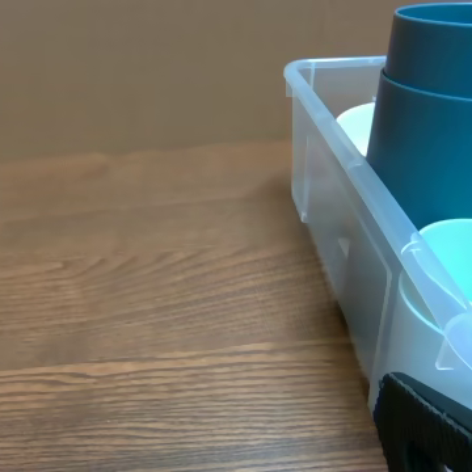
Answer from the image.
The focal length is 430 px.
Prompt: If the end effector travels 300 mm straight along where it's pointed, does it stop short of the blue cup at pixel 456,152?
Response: no

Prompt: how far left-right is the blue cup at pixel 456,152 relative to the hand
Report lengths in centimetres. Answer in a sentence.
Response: Centering the tool tip on the blue cup at pixel 456,152 calls for a sideways translation of 14 cm right.

